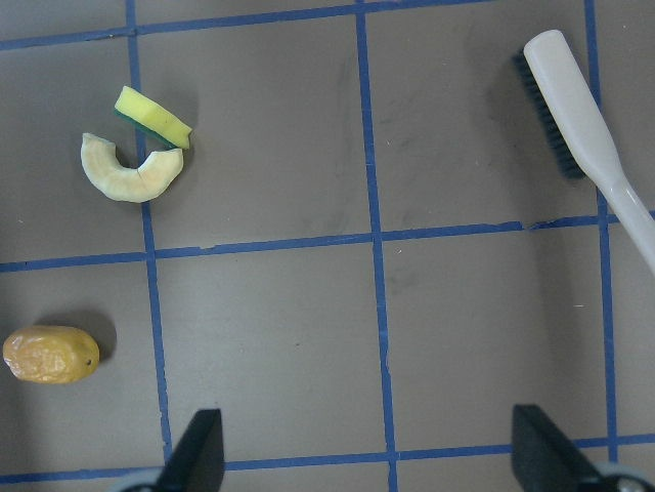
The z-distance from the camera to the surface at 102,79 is 0.505 m.
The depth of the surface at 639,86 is 0.488 m.
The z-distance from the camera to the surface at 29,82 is 0.506 m.
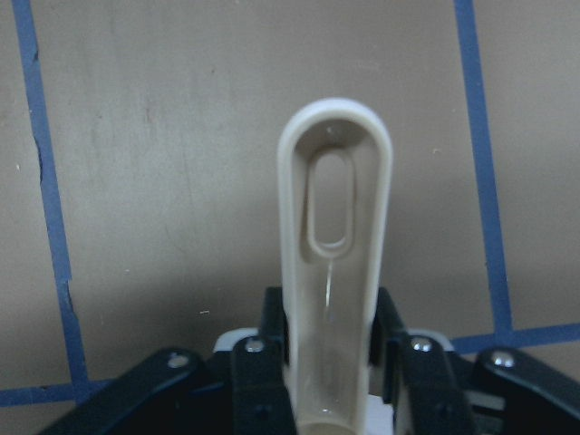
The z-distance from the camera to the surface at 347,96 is 0.224 m.
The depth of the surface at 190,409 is 0.101 m.
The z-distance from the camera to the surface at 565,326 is 0.222 m.
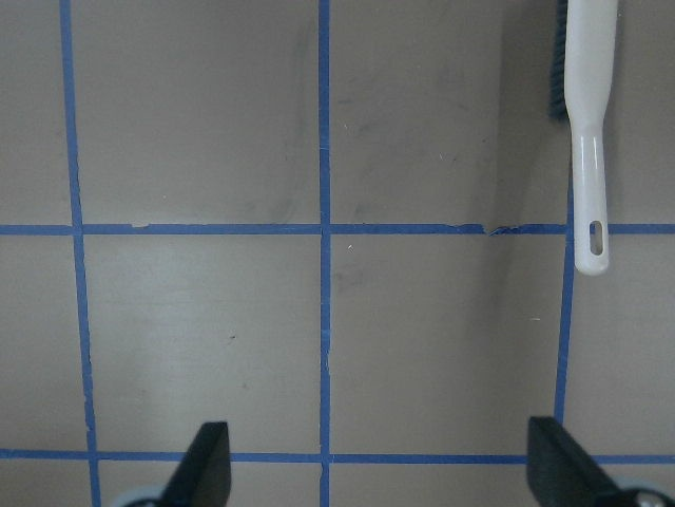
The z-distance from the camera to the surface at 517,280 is 0.480 m.
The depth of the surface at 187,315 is 0.491 m.
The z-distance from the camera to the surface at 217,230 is 0.478 m.
